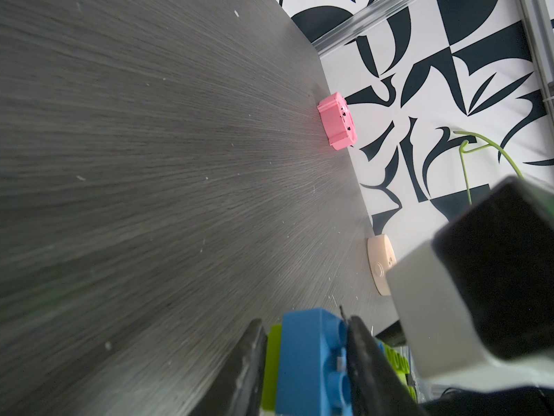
What depth does the camera see the blue brick at 307,374 at in cm?
The image puts the blue brick at 307,374 at a depth of 7.4 centimeters.
Report the depth value at the lime green brick at 271,367. In cm, please.
The lime green brick at 271,367 appears at a camera distance of 8.4 centimeters.
What is the depth value of point 356,345 in cm?
Measured from the camera, point 356,345 is 7.6 centimeters away.
I'm trying to tell which is farther from the camera, point 355,254 or point 30,326.
As for point 355,254 and point 30,326, the farther away is point 355,254.
Kindly provide the distance between point 356,345 and point 355,254. In cm, please.
Point 356,345 and point 355,254 are 35.2 centimeters apart.
